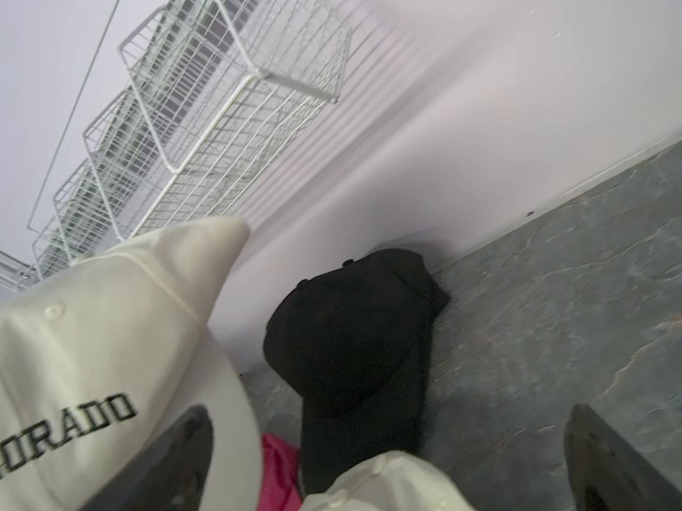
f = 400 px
How far should the end effector advance along its axis to be level with the black cap at [354, 344]? Report lengths in inches. Tell me briefly.
=> It's 9.3 in.
In the left-right direction, how far is the black cap at [354, 344] from the fingers? Report lengths in inches. Tell me briefly.
=> I'd say 1.2 in to the left.
